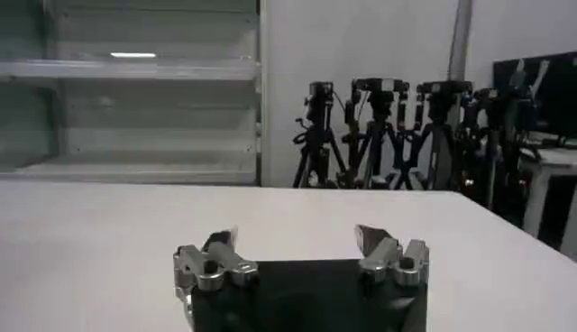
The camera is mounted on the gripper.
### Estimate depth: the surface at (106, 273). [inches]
14.5 in

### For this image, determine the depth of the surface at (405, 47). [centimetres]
161.5 cm

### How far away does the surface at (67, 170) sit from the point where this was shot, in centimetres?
110.7 cm

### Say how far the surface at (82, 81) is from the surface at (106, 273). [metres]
1.311 m

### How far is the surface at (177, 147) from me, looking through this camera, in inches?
56.3 in

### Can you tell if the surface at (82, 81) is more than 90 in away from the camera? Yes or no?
no

